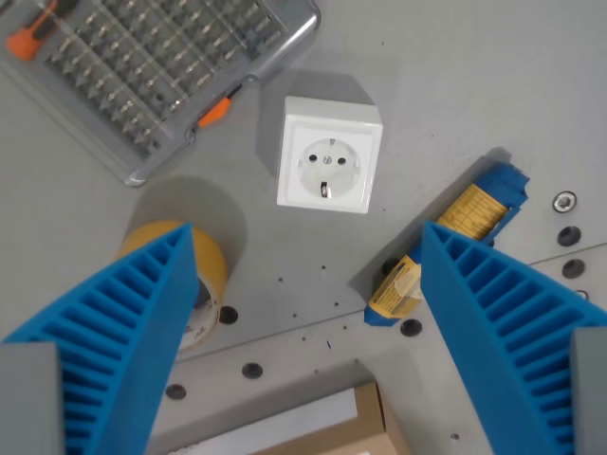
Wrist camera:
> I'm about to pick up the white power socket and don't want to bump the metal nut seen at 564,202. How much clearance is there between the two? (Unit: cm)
15.0 centimeters
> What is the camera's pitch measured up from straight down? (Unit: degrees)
26 deg
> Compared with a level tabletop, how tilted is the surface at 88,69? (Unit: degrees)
3 deg
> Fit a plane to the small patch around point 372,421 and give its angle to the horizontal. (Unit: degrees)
90 deg
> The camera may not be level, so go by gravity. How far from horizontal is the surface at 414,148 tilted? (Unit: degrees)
0 deg
